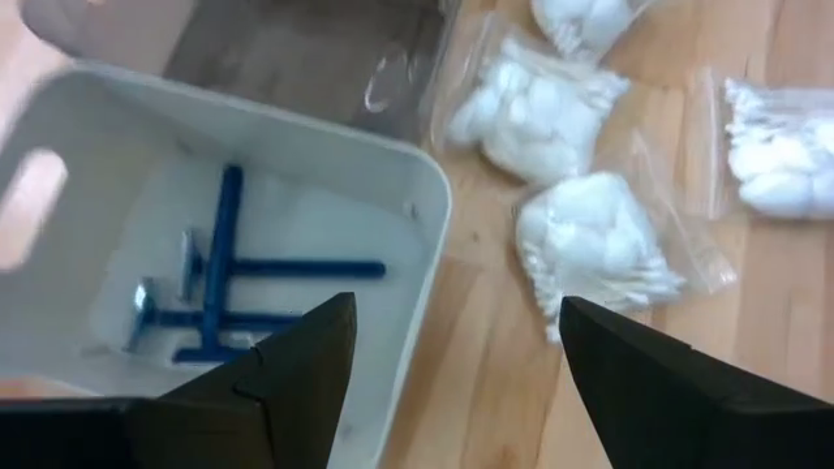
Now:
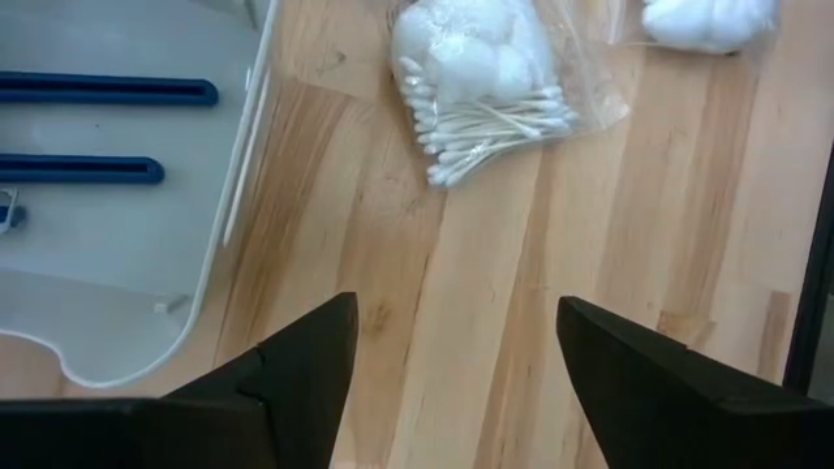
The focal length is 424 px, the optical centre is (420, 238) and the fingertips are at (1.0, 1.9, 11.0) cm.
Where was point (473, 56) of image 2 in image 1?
[584, 241]
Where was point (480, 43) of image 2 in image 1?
[589, 231]
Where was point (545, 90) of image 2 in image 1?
[649, 262]
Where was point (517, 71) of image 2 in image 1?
[623, 250]
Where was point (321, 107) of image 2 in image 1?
[459, 277]
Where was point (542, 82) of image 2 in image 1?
[646, 256]
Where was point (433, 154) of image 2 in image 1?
[550, 316]
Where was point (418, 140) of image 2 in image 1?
[538, 303]
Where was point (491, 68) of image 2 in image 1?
[600, 249]
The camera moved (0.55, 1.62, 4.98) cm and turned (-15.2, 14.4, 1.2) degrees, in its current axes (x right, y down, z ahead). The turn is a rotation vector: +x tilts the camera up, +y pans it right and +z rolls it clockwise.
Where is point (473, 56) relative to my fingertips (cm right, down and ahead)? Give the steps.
In image 1: (584, 241)
Lens distortion: small
With the camera's turn undone = (584, 241) rotated by (15.2, -14.4, -1.2) degrees = (472, 127)
Parallax in y = 127 - 56 = 71 px
Pixels from centre = 127 - 238 = -111 px
Depth = (focal length * move down - pixels from centre * move ahead) / parallax = (424 * 1.62 - (-111) * 4.98) / 71 = (686.88 - (-552.78)) / 71 = 1239.66 / 71 = 17.5 cm
Right of the camera = (x - centre x) * depth / focal length = (473 - 420) * 17.5 / 424 = 2.2 cm
Down from the camera = (y - centre y) * depth / focal length = (56 - 238) * 17.5 / 424 = -7.5 cm
From the fingertips = (right, down, depth) - fingertips = (2.2, -7.5, 17.5) - (1.0, 1.9, 11.0) = (1.2, -9.4, 6.5) cm
Would closing now pinch that exact spot? no
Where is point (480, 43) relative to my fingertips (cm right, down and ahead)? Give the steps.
In image 1: (589, 231)
Lens distortion: small
With the camera's turn undone = (589, 231) rotated by (15.2, -14.4, -1.2) degrees = (477, 117)
Parallax in y = 117 - 43 = 74 px
Pixels from centre = 117 - 238 = -121 px
Depth = (focal length * move down - pixels from centre * move ahead) / parallax = (424 * 1.62 - (-121) * 4.98) / 74 = (686.88 - (-602.58)) / 74 = 1289.46 / 74 = 17.4 cm
Right of the camera = (x - centre x) * depth / focal length = (480 - 420) * 17.4 / 424 = 2.5 cm
Down from the camera = (y - centre y) * depth / focal length = (43 - 238) * 17.4 / 424 = -8.0 cm
From the fingertips = (right, down, depth) - fingertips = (2.5, -8.0, 17.4) - (1.0, 1.9, 11.0) = (1.5, -9.9, 6.4) cm
Would closing now pinch that exact spot? no
